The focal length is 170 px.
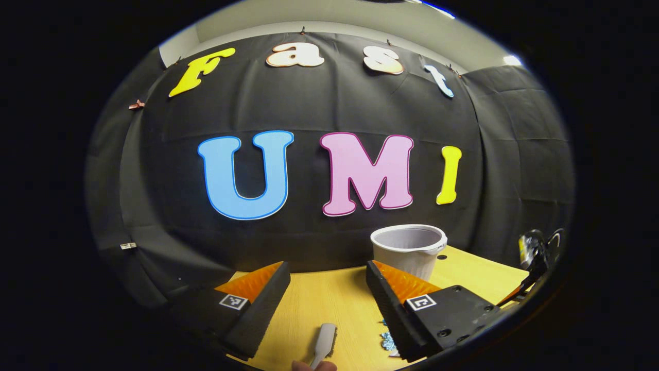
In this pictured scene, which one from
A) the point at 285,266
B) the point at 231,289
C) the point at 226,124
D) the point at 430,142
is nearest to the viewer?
the point at 231,289

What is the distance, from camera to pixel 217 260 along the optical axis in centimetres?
49.1

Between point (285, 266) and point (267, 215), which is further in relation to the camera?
point (267, 215)

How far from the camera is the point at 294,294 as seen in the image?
0.462 metres

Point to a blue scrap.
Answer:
(387, 340)

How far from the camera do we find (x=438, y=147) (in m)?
0.570

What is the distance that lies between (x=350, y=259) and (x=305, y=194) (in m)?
0.348

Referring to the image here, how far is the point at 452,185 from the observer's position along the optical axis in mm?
599

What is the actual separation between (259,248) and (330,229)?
26.9 centimetres

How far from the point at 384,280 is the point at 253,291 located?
0.296ft

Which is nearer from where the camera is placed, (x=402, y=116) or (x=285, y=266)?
(x=285, y=266)

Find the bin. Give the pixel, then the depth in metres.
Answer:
[409, 250], 0.334 metres

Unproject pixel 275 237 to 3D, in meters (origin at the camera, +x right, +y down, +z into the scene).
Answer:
(-0.180, 0.189, 0.517)

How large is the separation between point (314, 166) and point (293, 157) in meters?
0.073

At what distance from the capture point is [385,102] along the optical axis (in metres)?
0.517

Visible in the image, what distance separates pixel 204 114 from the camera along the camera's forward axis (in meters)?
0.399

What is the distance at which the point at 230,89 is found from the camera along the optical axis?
0.410m

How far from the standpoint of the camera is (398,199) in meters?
0.556

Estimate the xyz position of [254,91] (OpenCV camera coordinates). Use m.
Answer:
(-0.257, -0.377, 0.432)
